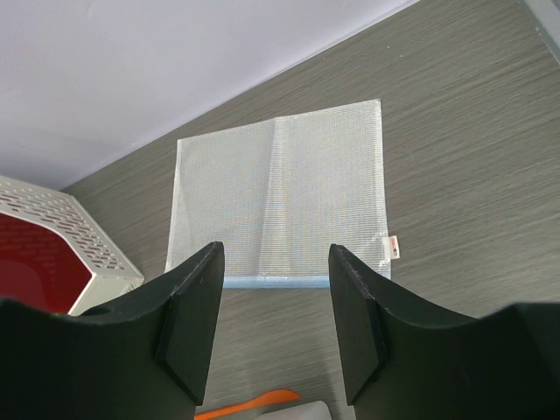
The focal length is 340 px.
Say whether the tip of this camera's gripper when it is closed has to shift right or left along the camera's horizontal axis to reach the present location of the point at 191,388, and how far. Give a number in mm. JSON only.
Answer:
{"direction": "left", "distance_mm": 23}

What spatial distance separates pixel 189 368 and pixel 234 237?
0.39 metres

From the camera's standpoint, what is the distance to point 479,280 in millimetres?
355

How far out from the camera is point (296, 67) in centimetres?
51.0

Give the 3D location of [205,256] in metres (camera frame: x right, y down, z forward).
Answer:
(-0.027, 0.017, 0.124)

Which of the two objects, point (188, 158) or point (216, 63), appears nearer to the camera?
point (216, 63)

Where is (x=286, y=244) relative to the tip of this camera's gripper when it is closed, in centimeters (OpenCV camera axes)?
(1.0, 2.7, 29.7)

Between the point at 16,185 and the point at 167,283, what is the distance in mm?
601

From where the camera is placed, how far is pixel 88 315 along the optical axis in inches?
2.75

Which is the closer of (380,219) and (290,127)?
(380,219)

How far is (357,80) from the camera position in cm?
46.3

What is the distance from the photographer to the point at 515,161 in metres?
0.37

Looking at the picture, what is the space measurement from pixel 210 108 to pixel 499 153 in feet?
1.36

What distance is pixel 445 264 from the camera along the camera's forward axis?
1.216ft

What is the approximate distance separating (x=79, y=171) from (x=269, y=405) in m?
0.52

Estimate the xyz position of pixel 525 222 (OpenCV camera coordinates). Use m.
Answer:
(0.252, 0.013, 0.350)

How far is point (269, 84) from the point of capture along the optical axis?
52.2cm

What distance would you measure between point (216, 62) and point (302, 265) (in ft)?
1.01

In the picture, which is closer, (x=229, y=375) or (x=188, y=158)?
(x=229, y=375)

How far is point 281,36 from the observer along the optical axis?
473 mm

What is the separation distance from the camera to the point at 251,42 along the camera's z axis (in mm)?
470

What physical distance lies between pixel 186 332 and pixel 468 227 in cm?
36.1

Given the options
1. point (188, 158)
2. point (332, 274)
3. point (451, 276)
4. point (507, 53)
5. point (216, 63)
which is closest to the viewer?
point (332, 274)

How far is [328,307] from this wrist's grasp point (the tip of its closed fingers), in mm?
285

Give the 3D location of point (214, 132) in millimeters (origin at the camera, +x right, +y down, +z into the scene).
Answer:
(-105, -122, 541)

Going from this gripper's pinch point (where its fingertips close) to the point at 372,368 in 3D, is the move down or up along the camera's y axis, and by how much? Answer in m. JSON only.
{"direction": "down", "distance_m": 0.019}

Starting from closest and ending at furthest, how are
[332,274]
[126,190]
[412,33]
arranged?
1. [332,274]
2. [412,33]
3. [126,190]
